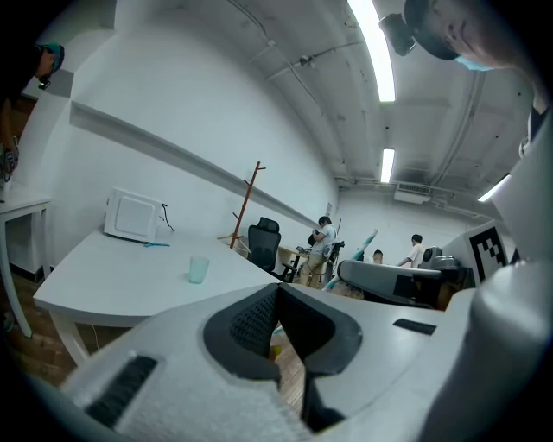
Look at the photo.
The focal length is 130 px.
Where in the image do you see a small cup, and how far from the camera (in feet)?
column 200, row 269, 1.5 feet

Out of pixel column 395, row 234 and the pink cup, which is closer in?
no pink cup in view

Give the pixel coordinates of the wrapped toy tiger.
not in this picture

